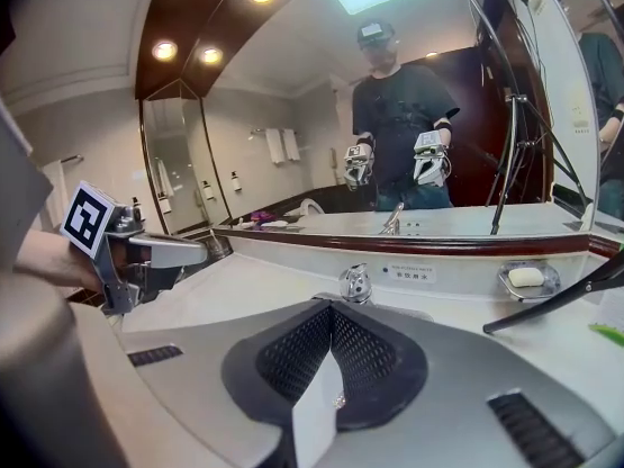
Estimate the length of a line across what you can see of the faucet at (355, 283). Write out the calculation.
Physical size ≈ 5.2 cm
Edges: (340, 285), (370, 282)
Size in pixels = sqrt((370 - 340)^2 + (285 - 282)^2) = 30 px
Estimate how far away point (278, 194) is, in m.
1.757
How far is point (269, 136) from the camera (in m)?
1.596
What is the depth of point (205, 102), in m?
1.106
